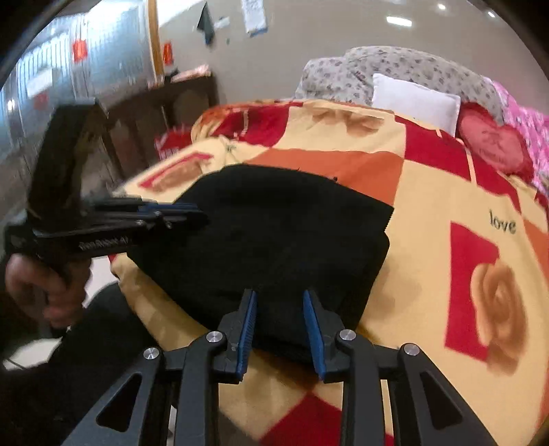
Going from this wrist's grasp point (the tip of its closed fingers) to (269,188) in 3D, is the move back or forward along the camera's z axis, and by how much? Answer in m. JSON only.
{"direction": "forward", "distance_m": 0.032}

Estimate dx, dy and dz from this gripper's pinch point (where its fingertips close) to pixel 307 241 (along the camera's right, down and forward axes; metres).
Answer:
(0.019, -0.038, 0.008)

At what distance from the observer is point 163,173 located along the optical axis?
0.36 meters

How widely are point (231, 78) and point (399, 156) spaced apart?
1736 millimetres

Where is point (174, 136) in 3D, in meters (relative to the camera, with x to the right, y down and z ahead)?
(-0.830, -0.874, 1.434)

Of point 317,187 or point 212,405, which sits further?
point 317,187

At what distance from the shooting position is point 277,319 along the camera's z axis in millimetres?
117

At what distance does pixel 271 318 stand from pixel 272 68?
1654 millimetres

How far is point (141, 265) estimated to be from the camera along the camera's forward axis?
0.546 feet

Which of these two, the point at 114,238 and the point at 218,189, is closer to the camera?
the point at 114,238

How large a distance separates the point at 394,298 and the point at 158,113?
8.671ft

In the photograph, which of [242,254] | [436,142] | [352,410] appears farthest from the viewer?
[436,142]

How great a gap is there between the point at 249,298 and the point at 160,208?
0.378 feet

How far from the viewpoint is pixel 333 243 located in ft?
0.43

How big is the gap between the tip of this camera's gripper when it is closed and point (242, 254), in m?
0.04

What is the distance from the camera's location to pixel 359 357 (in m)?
0.06

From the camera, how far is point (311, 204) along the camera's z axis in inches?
5.81

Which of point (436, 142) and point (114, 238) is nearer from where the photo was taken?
point (114, 238)

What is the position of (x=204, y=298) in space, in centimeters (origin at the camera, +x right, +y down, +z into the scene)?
(-4.9, 3.7, 13.5)

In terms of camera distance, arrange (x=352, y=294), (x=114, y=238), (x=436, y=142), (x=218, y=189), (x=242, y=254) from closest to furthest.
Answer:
(x=114, y=238) → (x=352, y=294) → (x=242, y=254) → (x=218, y=189) → (x=436, y=142)

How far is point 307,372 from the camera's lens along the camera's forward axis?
11.7cm

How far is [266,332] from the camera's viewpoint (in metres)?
0.12

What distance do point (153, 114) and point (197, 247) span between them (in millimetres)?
2467

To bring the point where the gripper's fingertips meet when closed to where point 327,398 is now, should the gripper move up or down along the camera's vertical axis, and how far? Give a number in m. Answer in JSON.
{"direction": "down", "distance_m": 0.060}

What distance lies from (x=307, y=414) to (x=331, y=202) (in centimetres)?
14.1

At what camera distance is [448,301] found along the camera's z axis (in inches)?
5.28

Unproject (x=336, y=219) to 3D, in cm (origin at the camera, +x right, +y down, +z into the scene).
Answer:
(4.0, -1.6, 13.7)
